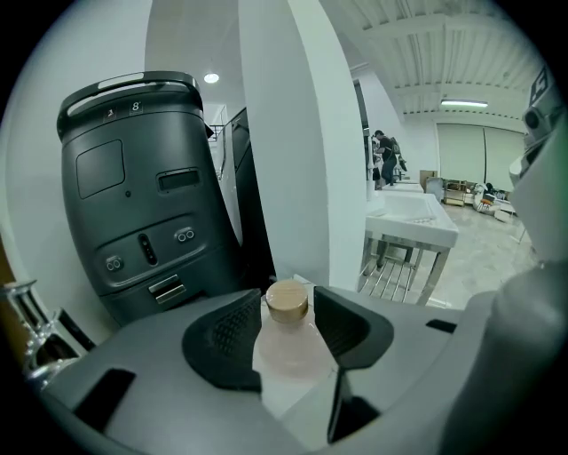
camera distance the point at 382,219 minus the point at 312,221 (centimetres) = 12.0
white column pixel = 293,134
